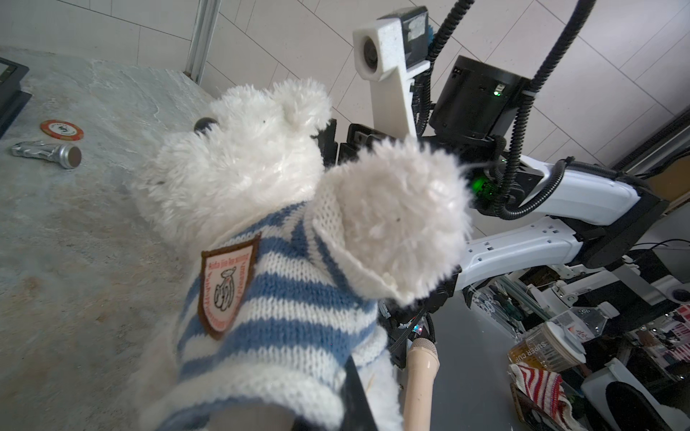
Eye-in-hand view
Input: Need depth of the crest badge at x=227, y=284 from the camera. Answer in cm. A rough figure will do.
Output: The crest badge at x=227, y=284 sits about 9 cm away.
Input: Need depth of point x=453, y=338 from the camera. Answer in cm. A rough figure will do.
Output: Point x=453, y=338 sits about 54 cm away.
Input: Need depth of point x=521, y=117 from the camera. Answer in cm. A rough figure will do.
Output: Point x=521, y=117 sits about 21 cm away.
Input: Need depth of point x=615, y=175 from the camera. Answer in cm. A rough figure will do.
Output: Point x=615, y=175 sits about 32 cm away.
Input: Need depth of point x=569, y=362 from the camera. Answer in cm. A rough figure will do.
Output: Point x=569, y=362 sits about 52 cm away.
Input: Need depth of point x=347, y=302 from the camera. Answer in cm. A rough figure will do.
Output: Point x=347, y=302 sits about 7 cm away.
